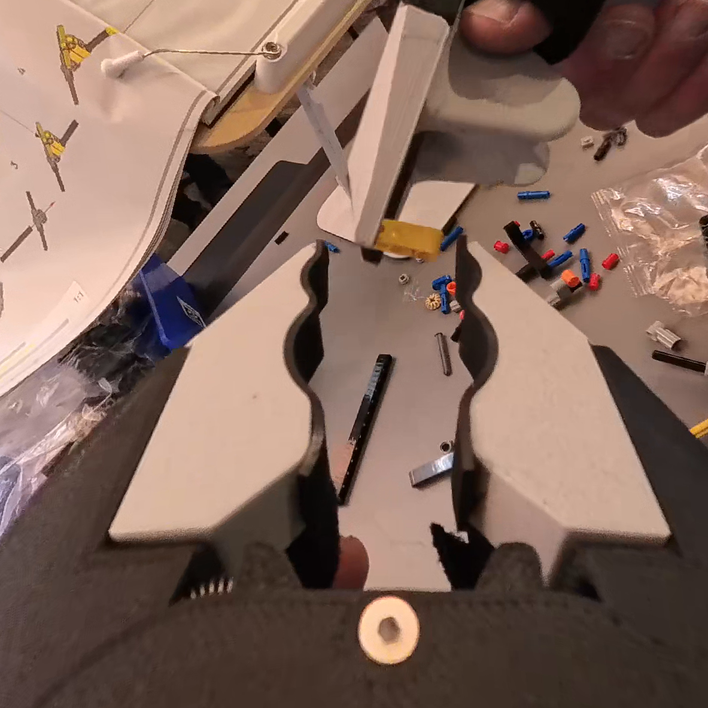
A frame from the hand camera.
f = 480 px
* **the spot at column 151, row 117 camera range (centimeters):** 27
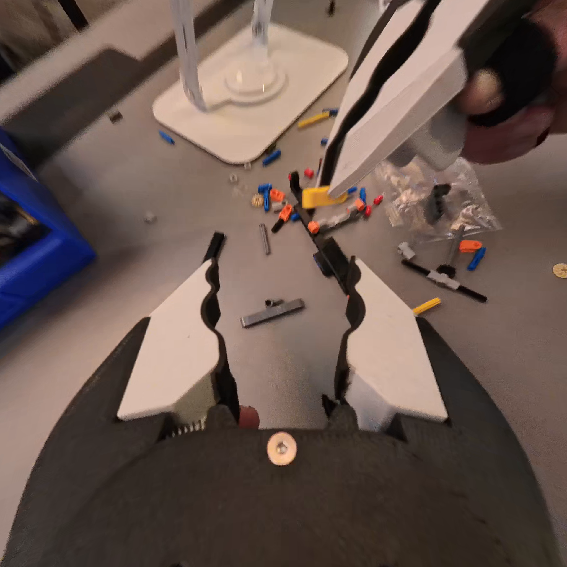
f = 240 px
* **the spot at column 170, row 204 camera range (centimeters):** 25
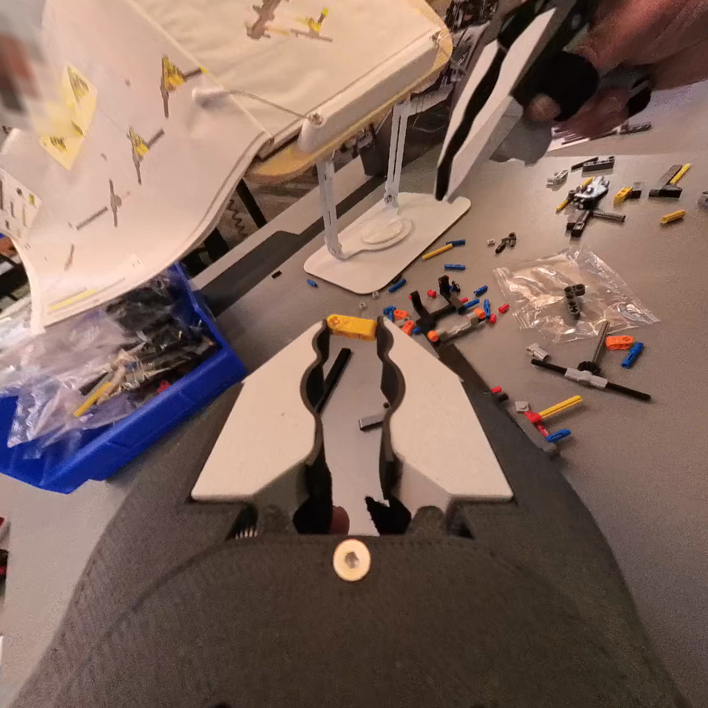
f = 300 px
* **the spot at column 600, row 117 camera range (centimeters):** 20
